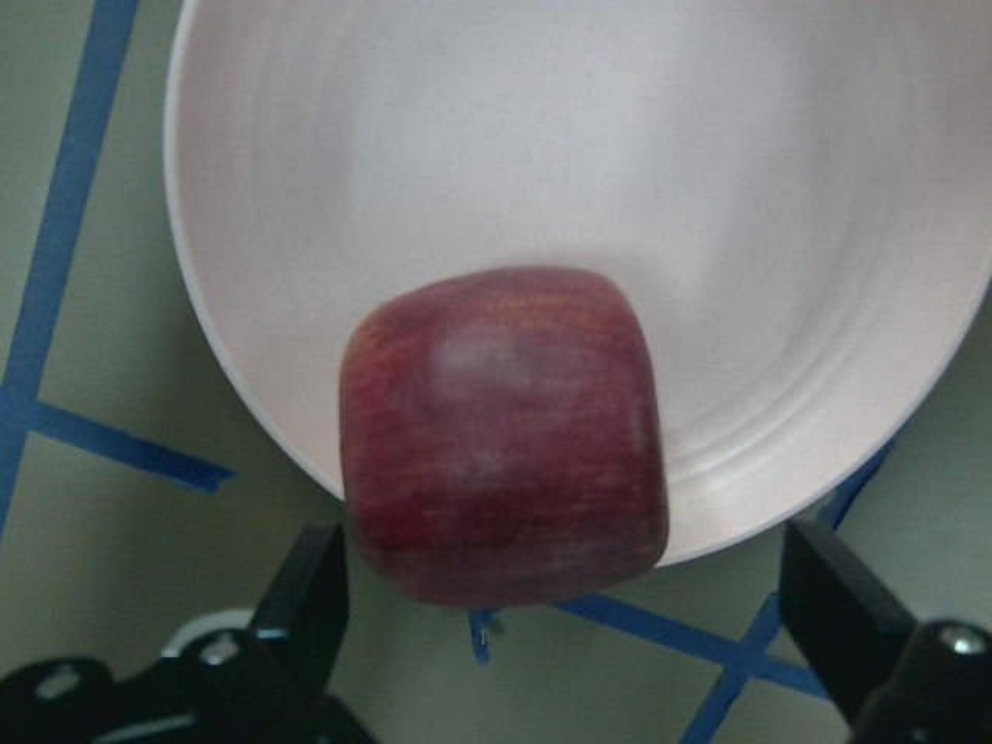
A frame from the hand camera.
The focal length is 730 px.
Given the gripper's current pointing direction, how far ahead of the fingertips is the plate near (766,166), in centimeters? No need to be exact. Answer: 5 centimeters
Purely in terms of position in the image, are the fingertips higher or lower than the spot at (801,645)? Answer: Higher
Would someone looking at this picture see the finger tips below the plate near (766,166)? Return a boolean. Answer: True
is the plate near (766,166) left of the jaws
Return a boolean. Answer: False
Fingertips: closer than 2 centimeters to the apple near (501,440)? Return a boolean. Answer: False
